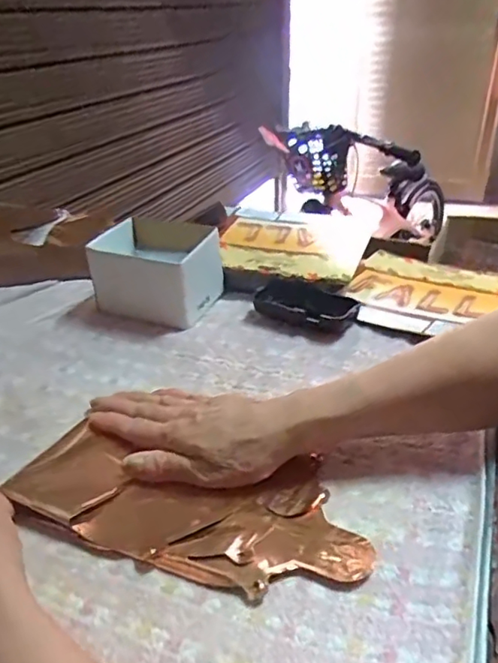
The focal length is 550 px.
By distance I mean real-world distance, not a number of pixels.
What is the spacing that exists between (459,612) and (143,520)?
0.20 m

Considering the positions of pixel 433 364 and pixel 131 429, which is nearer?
pixel 433 364

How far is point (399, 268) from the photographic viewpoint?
0.67m

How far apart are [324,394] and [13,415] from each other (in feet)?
0.88

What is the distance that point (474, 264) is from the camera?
1.34 m

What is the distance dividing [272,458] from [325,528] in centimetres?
5.9

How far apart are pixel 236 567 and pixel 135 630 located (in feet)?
0.22

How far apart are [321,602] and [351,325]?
30.6 cm

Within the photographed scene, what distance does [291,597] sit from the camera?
0.32m

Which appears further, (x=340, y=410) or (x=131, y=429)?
(x=131, y=429)

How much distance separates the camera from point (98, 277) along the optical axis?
0.59 meters

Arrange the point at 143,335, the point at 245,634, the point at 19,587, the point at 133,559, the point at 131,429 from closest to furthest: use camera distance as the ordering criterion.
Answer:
the point at 19,587 → the point at 245,634 → the point at 133,559 → the point at 131,429 → the point at 143,335

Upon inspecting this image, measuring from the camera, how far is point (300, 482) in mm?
397

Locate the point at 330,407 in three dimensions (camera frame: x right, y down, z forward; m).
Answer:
(0.057, 0.053, 0.382)

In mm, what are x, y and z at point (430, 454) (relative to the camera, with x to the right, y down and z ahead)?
(137, 94, 414)

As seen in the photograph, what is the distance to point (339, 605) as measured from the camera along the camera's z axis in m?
0.31

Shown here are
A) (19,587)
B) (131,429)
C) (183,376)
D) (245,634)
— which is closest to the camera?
(19,587)

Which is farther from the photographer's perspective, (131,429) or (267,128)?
(267,128)

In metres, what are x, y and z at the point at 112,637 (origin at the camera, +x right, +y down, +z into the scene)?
(-0.076, 0.171, 0.301)

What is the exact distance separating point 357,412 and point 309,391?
4.0 centimetres

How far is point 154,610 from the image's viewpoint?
316 millimetres

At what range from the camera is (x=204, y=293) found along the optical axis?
1.984 feet

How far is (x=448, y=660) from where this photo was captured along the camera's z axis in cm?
28.1
